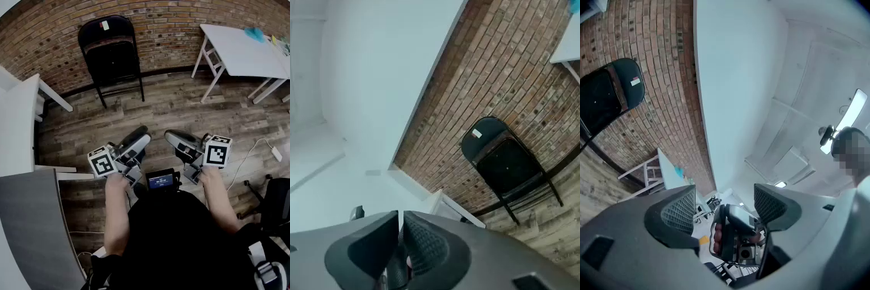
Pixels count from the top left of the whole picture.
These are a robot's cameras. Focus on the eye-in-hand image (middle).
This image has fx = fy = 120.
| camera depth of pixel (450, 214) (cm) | 151.1 |
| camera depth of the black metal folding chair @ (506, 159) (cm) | 89.1 |
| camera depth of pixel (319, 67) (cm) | 99.0 |
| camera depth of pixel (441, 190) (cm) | 118.8 |
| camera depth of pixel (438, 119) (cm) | 108.1 |
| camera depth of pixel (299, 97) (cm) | 91.1 |
